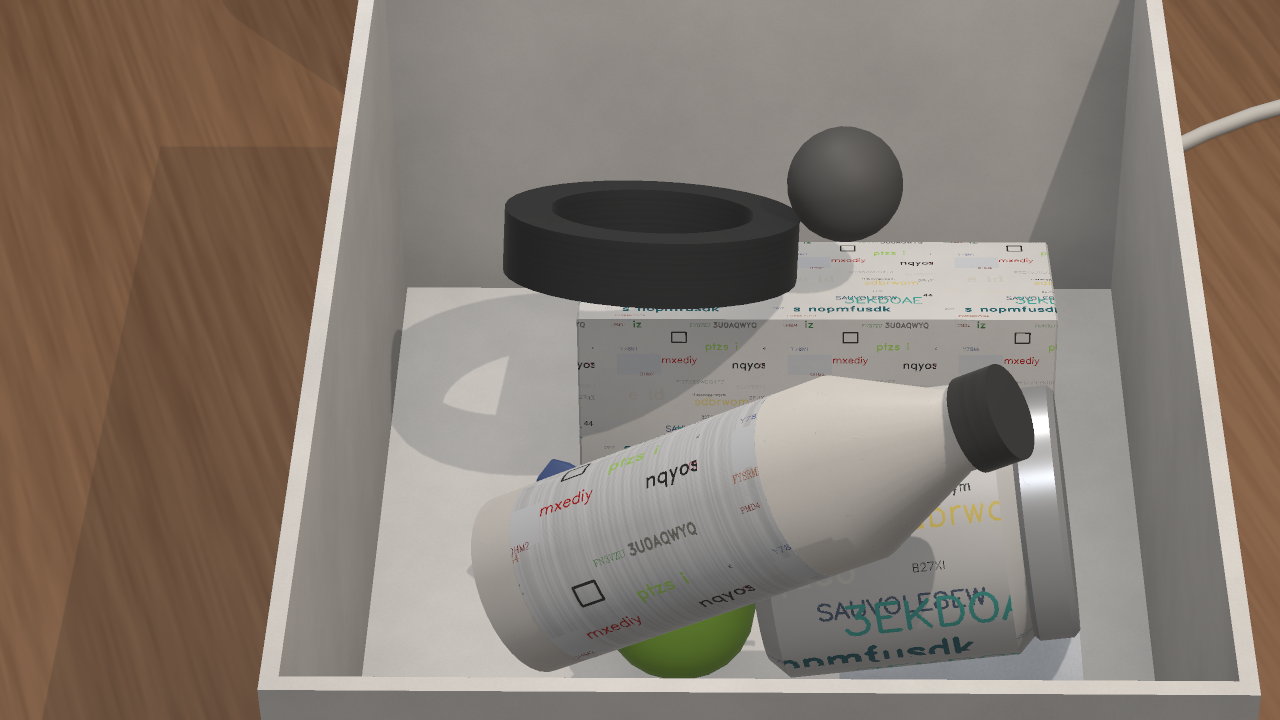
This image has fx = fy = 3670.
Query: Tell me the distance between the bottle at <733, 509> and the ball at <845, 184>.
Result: The bottle at <733, 509> and the ball at <845, 184> are 0.26 m apart.
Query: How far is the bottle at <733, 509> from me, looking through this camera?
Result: Relative to the camera, the bottle at <733, 509> sits at a depth of 1.11 m.
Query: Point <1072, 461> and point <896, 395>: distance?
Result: Point <1072, 461> and point <896, 395> are 0.34 m apart.
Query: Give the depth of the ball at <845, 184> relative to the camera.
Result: Measured from the camera, the ball at <845, 184> is 1.34 m away.
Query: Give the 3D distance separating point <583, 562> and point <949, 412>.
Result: The direct distance between point <583, 562> and point <949, 412> works out to 0.13 m.
